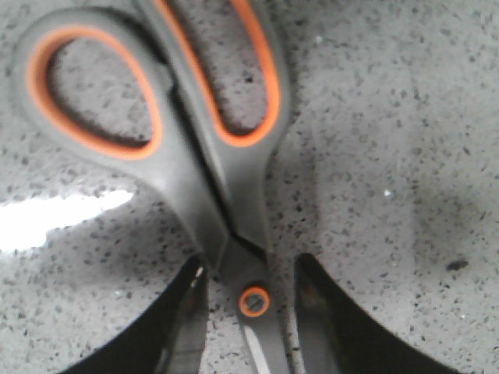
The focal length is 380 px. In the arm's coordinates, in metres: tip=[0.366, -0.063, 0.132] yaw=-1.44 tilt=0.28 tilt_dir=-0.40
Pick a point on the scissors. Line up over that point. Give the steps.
Scissors: pixel (188, 179)
Spot straight below the gripper: (248, 266)
Error right in the picture ≈ -0.019 m
Error up in the picture ≈ 0.032 m
Picture right, in the arm's axes = (cos(yaw), sin(yaw)) = (cos(-1.44), sin(-1.44)) = (0.130, -0.991)
Picture up, in the arm's axes = (-sin(yaw), cos(yaw)) = (0.991, 0.130)
Move = error right * picture right + error up * picture up = -0.019 * (0.130, -0.991) + 0.032 * (0.991, 0.130) = (0.029, 0.023) m
Target = tip + move = (0.366, -0.063) + (0.029, 0.023) = (0.395, -0.040) m
Distance to move = sqrt(0.029^2 + 0.023^2) = 0.037 m
Already lined up (within 0.02 m)? 0.037 >= 0.02, so no
